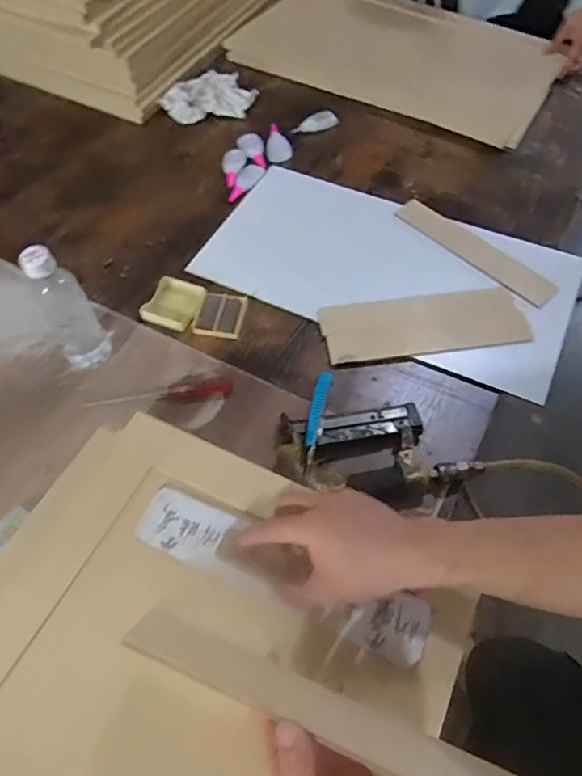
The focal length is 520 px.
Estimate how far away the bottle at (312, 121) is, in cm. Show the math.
Endpoints: (290, 131), (337, 116)
Actual span: about 9.7 cm
Span in the image = sqrt((337 - 290)^2 + (131 - 116)^2) = 49 px
Depth = focal length * actual span / span in the image = 520 * 9.7 / 49 = 102.9 cm
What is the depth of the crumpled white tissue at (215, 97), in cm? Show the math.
Endpoints: (159, 104), (259, 92)
Actual span: about 20.3 cm
Span in the image = sqrt((259 - 159)^2 + (104 - 92)^2) = 101 px
Depth = focal length * actual span / span in the image = 520 * 20.3 / 101 = 104.5 cm
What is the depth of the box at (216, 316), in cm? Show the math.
Endpoints: (191, 323), (240, 331)
Actual span: about 7.5 cm
Span in the image = sqrt((240 - 191)^2 + (331 - 323)^2) = 50 px
Depth = focal length * actual span / span in the image = 520 * 7.5 / 50 = 78.0 cm
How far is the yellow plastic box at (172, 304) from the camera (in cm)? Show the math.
Endpoints: (145, 303), (195, 319)
Actual span: about 8.0 cm
Span in the image = sqrt((195 - 145)^2 + (319 - 303)^2) = 52 px
Depth = focal length * actual span / span in the image = 520 * 8.0 / 52 = 80.0 cm
